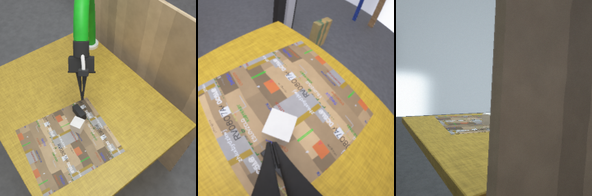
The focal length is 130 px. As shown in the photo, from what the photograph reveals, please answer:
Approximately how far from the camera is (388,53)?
81.54 inches

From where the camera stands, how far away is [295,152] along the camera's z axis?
25.9cm

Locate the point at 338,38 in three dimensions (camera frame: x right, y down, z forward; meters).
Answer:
(0.694, -0.884, 1.843)

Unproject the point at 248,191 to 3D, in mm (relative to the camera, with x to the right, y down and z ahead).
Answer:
(-78, 181, 199)

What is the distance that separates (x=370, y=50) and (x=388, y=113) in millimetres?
1985

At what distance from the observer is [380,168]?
27.8 cm

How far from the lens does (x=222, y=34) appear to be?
4.586ft

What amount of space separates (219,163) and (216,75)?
22.2 centimetres

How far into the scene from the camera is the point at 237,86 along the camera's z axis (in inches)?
11.85

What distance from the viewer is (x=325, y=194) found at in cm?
22.8

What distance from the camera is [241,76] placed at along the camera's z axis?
316mm

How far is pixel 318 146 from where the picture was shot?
10.87 inches

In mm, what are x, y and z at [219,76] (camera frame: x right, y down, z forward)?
(-197, -56, 302)

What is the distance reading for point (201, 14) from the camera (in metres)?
1.605
